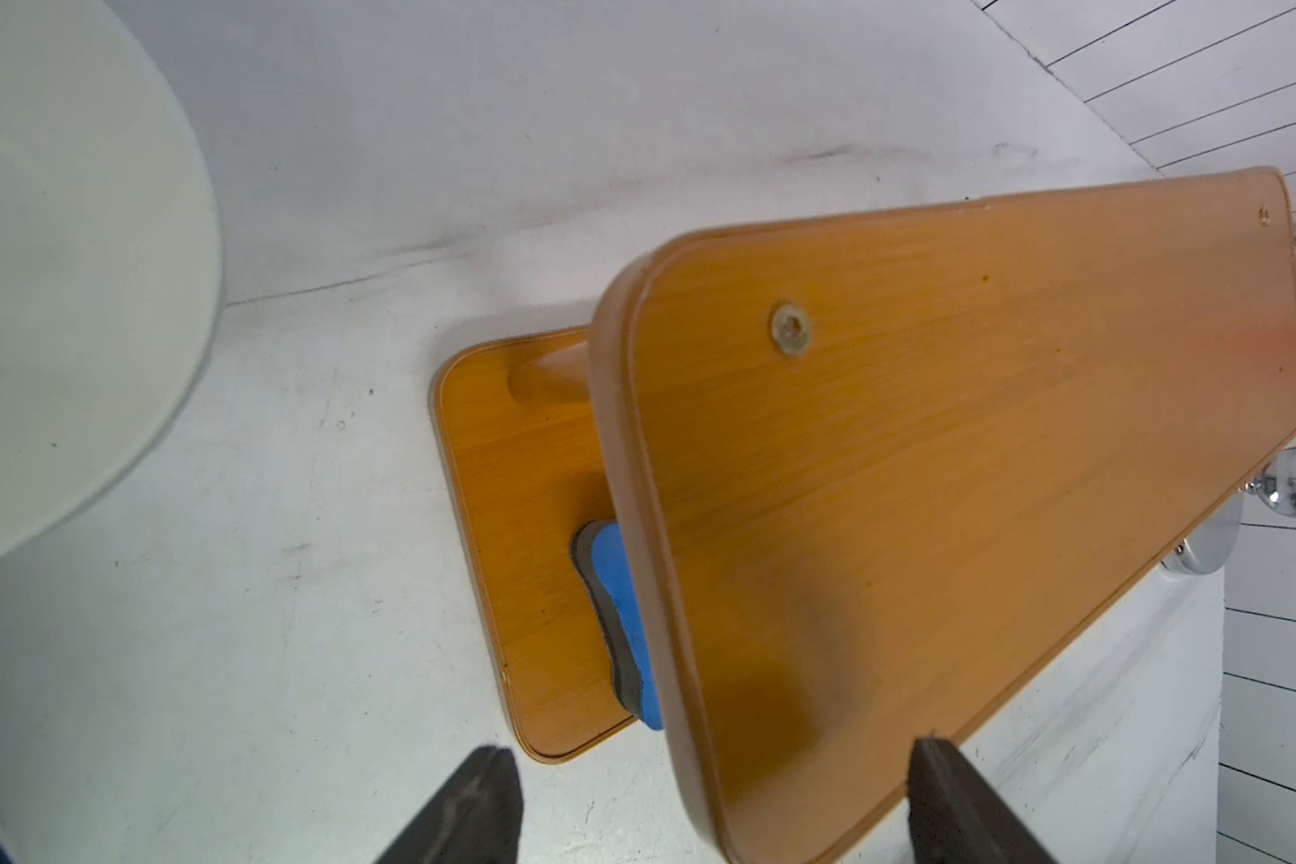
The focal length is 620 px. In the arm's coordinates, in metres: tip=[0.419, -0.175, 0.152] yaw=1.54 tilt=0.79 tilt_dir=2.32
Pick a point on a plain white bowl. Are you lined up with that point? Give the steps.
Plain white bowl: at (5, 249)
Going straight down, the gripper lands at: (696, 767)
Gap right in the image ≈ -0.106 m
Gap up in the image ≈ 0.092 m
Image right, in the arm's axes = (cos(yaw), sin(yaw)) = (cos(1.54), sin(1.54)) = (0.031, 1.000)
Image up, in the arm's axes = (-sin(yaw), cos(yaw)) = (-1.000, 0.031)
Move = gap right × image right + gap up × image up = -0.106 × (0.031, 1.000) + 0.092 × (-1.000, 0.031) = (-0.095, -0.103) m
Goal = tip + move = (0.419, -0.175) + (-0.095, -0.103) = (0.324, -0.278) m
Length of the move = √((-0.095)² + (-0.103)²) = 0.140 m
Lined up (within 0.02 m)? 0.140 ≥ 0.02, so no
